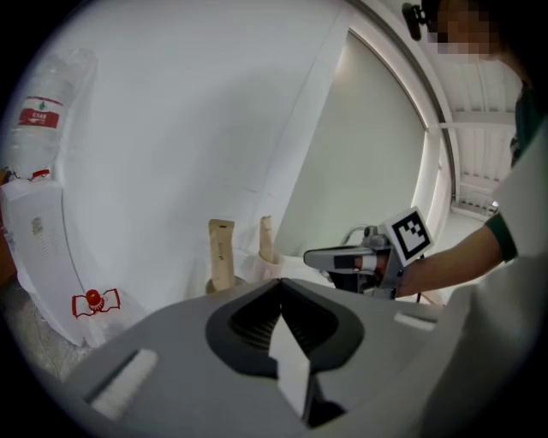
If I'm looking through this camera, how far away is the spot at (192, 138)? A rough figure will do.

29 cm

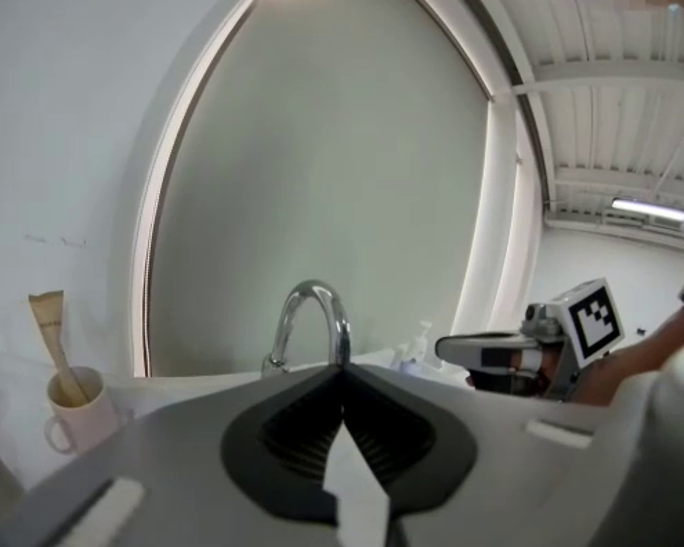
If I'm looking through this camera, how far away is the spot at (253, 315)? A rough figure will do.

48 cm

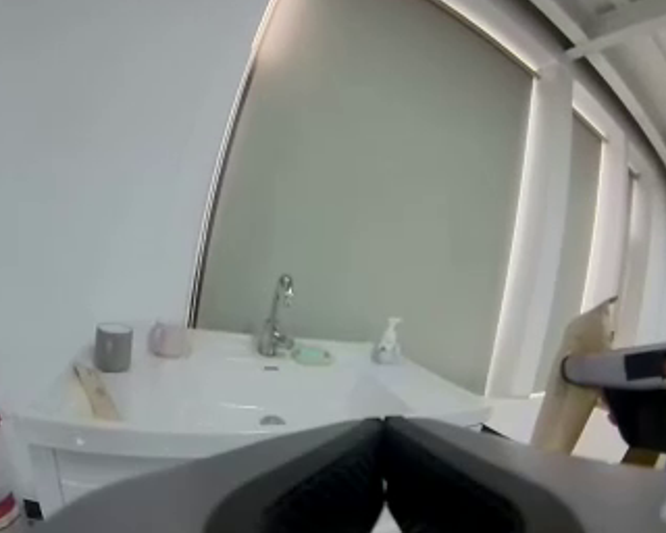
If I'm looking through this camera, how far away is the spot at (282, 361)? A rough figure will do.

93 cm

